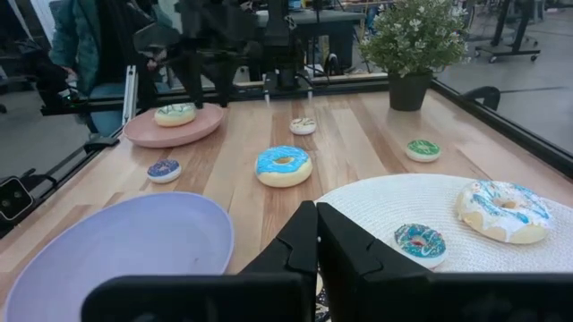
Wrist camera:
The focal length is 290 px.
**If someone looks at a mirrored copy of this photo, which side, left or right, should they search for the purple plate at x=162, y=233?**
Right

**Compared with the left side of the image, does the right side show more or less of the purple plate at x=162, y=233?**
Less

